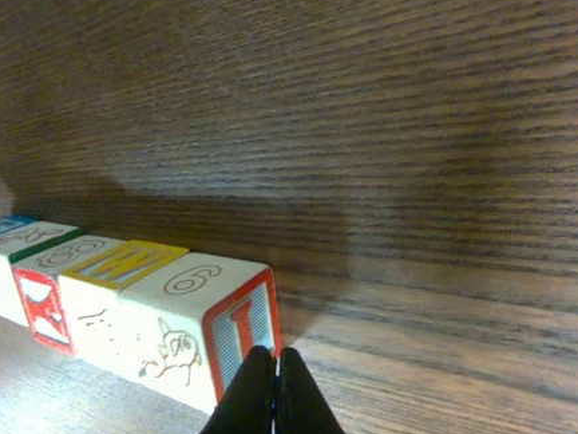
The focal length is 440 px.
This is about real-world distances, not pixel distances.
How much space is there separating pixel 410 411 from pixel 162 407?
0.368 feet

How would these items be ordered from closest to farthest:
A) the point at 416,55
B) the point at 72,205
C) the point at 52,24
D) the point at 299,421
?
the point at 299,421 → the point at 416,55 → the point at 52,24 → the point at 72,205

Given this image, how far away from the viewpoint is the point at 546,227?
83 millimetres

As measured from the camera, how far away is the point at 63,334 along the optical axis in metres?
0.14

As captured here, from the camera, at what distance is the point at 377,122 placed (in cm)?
9.4

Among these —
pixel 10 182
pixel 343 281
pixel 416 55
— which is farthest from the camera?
pixel 10 182

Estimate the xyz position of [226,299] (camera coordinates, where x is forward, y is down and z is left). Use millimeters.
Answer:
(107, 20, 15)

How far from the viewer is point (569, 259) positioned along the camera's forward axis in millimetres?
83

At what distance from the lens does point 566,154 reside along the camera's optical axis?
0.08 metres

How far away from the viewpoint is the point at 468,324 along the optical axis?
98mm

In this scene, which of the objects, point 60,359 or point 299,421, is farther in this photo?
point 60,359

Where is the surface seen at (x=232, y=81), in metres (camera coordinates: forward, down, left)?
(0.110, -0.035, 0.015)

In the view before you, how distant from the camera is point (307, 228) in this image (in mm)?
113

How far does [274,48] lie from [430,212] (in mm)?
51

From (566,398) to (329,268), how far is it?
0.186ft

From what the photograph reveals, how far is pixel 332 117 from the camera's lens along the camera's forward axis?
0.10 m

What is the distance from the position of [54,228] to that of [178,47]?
0.327 feet

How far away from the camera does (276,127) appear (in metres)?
0.11

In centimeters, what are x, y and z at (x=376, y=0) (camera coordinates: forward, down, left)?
(8.6, -4.3, -1.7)

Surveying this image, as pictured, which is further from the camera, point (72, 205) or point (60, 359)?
point (60, 359)

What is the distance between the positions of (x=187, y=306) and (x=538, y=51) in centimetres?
8.9

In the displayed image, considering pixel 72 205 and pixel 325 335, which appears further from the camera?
pixel 72 205

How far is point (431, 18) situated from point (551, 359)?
0.07 meters
